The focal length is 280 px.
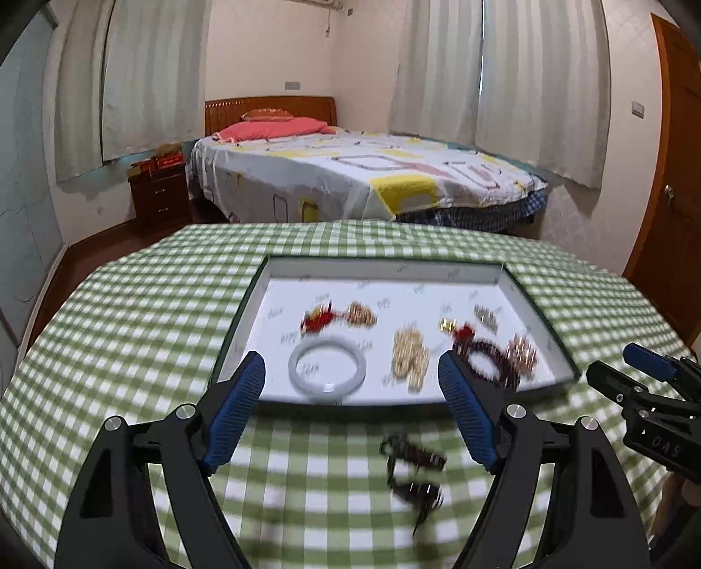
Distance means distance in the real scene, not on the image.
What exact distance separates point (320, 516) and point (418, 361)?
0.158 metres

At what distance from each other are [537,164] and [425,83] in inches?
39.38

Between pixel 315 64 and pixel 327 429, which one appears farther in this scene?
pixel 315 64

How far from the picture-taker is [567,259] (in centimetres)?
51.0

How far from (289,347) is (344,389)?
73 mm

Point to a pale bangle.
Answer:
(327, 368)

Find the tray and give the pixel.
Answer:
(400,396)

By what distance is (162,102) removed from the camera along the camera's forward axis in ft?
4.689

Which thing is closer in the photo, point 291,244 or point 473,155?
point 291,244

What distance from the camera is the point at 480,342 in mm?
260

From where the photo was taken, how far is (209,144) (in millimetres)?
1591

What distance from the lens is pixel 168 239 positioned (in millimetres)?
517

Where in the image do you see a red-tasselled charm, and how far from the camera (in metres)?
[319,319], 0.286 metres

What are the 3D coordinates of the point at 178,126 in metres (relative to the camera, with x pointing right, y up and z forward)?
(-1.376, 1.257, 1.629)

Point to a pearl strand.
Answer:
(411, 356)

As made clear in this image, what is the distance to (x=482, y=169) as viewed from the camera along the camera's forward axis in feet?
3.617

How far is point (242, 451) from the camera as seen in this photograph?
16.9 cm

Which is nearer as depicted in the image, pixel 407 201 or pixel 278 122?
pixel 407 201

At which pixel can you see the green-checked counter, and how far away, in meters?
(141, 317), 0.280 meters

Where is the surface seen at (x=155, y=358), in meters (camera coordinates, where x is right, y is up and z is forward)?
(-0.205, -0.077, 0.231)

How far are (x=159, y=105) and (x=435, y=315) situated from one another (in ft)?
7.894

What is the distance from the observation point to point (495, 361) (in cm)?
24.0
